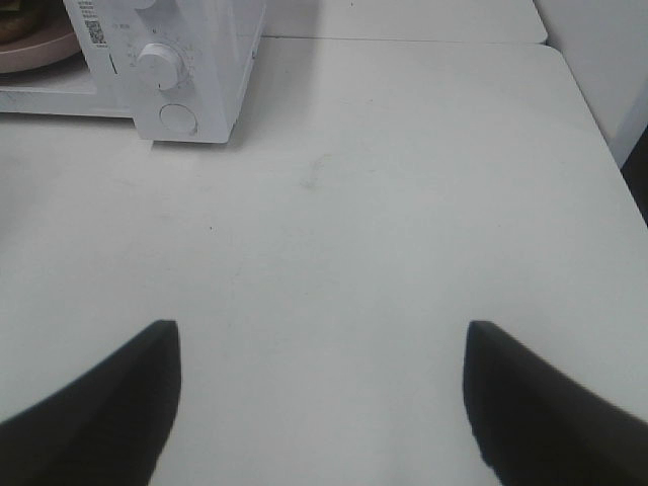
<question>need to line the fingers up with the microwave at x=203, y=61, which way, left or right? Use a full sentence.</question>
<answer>The microwave at x=203, y=61 is positioned to the gripper's left.</answer>
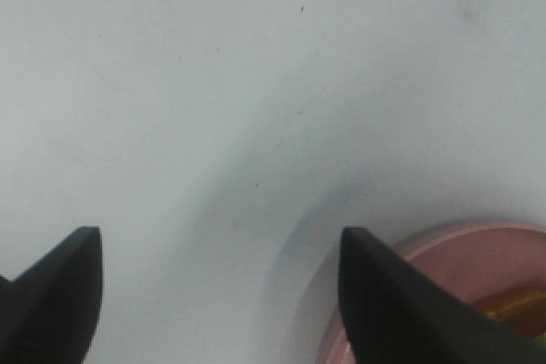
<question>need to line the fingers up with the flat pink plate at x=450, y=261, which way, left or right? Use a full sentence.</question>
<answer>The flat pink plate at x=450, y=261 is positioned to the gripper's right.</answer>
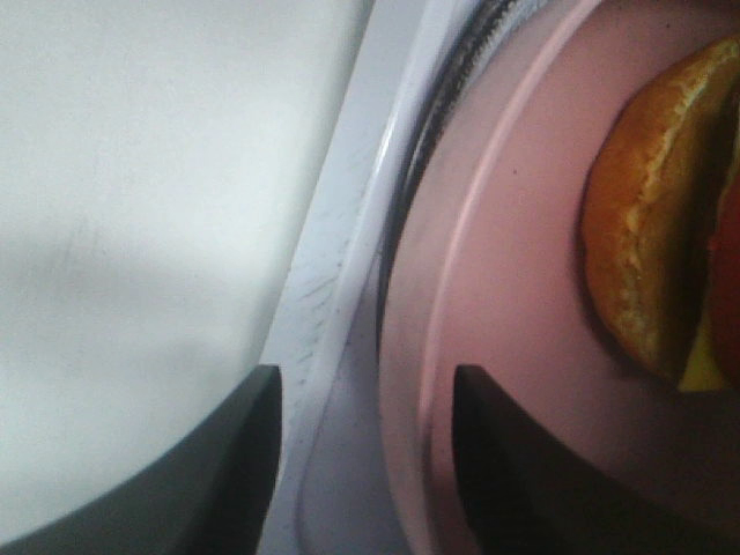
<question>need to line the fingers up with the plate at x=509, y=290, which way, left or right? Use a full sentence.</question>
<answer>The plate at x=509, y=290 is positioned to the gripper's right.</answer>
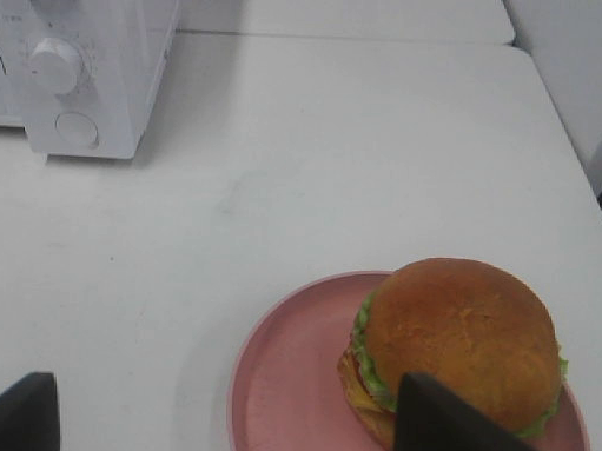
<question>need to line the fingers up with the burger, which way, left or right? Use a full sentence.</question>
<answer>The burger is positioned to the gripper's right.</answer>
